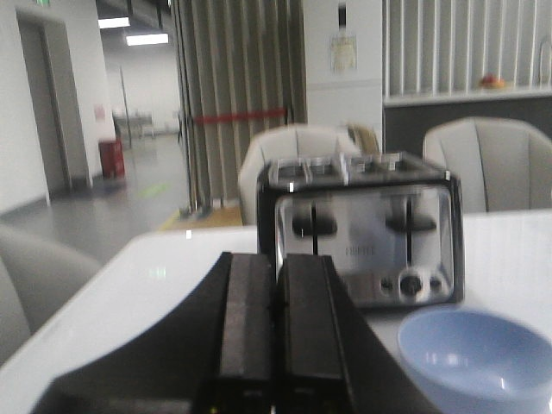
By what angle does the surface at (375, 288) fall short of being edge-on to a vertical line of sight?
22 degrees
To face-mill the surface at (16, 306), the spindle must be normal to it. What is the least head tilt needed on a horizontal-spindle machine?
14 degrees
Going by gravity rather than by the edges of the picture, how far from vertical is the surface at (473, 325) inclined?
26 degrees
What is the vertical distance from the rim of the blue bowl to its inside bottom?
5.3 cm
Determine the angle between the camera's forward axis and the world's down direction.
75 degrees
